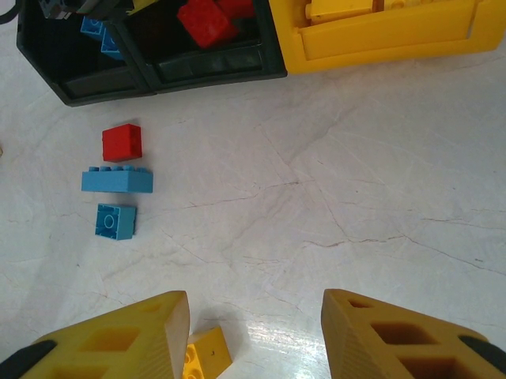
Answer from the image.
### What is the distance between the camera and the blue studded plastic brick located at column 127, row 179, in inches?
Its depth is about 11in.

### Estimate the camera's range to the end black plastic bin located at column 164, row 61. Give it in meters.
Approximately 0.24m.

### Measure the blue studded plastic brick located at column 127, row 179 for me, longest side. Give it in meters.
0.07m or so.

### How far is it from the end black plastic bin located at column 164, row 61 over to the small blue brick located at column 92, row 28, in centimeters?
Close to 14cm.

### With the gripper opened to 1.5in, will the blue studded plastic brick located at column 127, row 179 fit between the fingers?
yes

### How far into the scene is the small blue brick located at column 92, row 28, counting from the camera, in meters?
Somewhere near 0.32m.

